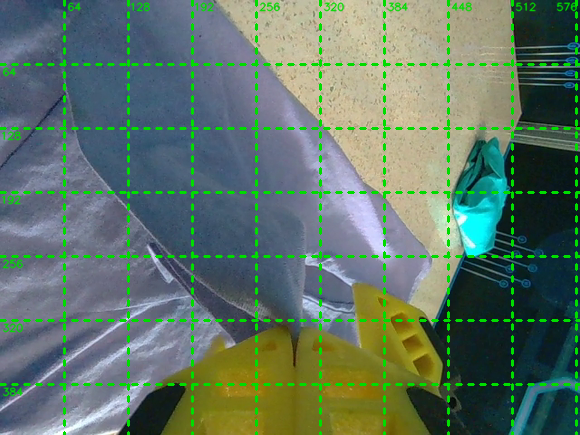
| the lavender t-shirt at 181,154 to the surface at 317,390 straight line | 17.2 cm |
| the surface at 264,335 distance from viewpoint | 8.3 cm |
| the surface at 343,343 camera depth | 8.0 cm |
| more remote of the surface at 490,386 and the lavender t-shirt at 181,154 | the surface at 490,386 |
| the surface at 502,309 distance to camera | 77.7 cm |
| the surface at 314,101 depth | 29.0 cm |
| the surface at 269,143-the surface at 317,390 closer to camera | the surface at 317,390 |
